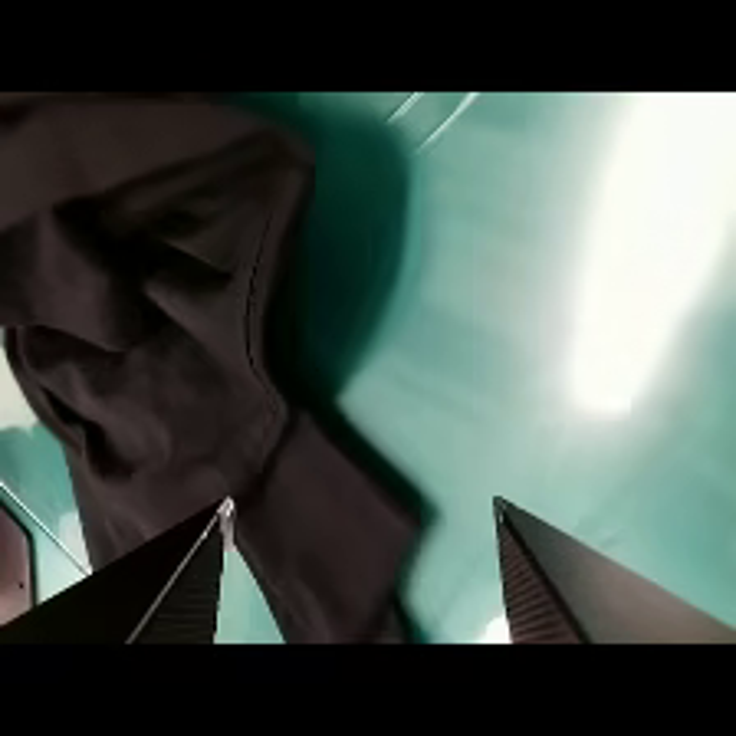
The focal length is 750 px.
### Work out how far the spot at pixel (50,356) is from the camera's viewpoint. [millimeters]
approx. 350 mm

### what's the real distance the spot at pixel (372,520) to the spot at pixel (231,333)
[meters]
approx. 0.084 m

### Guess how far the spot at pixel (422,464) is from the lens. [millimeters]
approx. 250 mm

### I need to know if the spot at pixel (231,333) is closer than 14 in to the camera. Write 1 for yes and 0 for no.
1

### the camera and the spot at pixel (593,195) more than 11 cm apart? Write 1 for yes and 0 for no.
1

